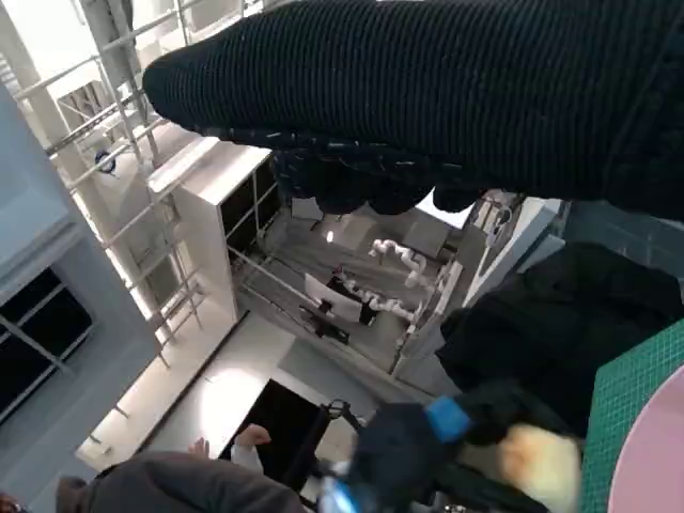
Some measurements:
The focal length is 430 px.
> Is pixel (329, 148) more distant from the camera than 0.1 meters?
nope
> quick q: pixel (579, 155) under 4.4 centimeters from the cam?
nope
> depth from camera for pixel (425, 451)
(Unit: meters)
0.287 meters
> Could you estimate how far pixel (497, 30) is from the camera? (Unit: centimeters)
6.4 centimeters
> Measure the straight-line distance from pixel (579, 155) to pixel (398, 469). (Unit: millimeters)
271 millimeters
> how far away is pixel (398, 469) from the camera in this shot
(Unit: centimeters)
28.5 centimeters
